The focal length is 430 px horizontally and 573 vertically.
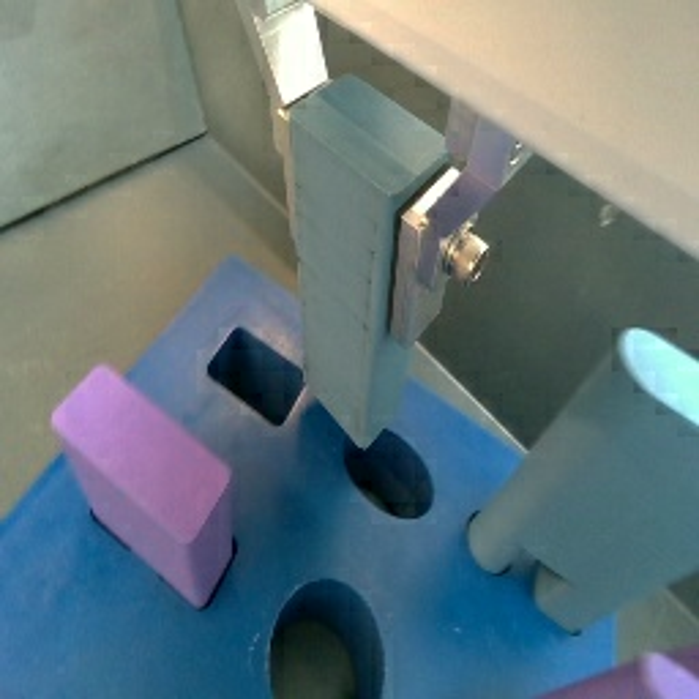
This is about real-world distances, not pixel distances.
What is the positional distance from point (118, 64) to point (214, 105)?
74mm

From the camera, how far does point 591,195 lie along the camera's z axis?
0.23 metres

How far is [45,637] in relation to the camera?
0.467 feet

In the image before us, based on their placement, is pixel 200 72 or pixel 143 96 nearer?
pixel 143 96

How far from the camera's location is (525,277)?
0.863ft

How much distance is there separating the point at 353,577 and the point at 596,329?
18.1cm

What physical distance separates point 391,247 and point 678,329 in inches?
7.82

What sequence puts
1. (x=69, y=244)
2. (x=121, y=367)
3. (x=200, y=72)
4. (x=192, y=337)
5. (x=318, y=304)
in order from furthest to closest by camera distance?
(x=200, y=72), (x=69, y=244), (x=121, y=367), (x=192, y=337), (x=318, y=304)

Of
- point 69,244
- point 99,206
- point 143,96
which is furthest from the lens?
point 143,96

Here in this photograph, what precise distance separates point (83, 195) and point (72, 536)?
0.23 m

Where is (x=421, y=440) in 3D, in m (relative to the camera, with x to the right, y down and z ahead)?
(0.040, 0.034, 0.211)

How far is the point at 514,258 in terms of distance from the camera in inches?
10.40

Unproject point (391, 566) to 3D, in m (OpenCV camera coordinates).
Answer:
(0.021, 0.068, 0.178)

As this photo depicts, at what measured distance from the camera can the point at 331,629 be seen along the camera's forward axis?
0.666 ft

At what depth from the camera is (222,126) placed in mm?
365

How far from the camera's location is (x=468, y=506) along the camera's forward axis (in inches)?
7.84

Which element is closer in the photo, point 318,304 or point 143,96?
point 318,304

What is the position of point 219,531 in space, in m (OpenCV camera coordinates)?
(-0.039, 0.044, 0.138)

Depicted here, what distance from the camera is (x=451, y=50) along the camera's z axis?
0.254 ft

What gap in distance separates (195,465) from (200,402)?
0.235 feet

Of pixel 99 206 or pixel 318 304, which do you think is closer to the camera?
pixel 318 304

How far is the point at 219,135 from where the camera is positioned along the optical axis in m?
0.37

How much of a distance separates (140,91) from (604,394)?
1.180 feet
